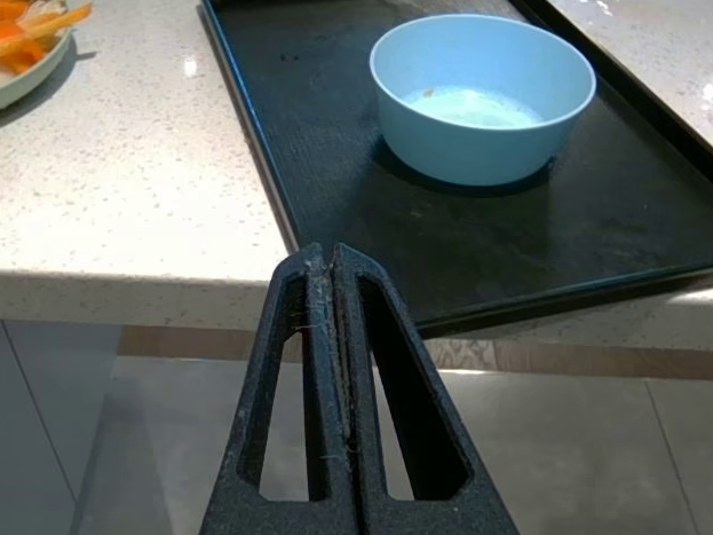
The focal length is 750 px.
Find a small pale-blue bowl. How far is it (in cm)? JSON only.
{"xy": [484, 80], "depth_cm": 45.5}
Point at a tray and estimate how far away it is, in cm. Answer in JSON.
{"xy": [636, 221], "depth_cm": 38.9}
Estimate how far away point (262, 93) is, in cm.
47.3
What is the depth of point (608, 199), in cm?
40.1
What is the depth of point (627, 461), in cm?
123.8
